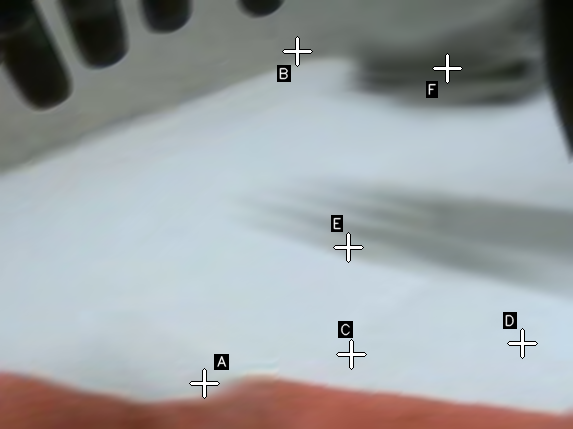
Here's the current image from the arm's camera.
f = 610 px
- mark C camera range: 289 mm
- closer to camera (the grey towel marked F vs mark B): the grey towel marked F
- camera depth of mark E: 385 mm
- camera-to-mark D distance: 276 mm
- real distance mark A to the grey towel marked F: 457 mm
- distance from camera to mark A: 286 mm
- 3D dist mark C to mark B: 786 mm
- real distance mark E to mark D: 134 mm
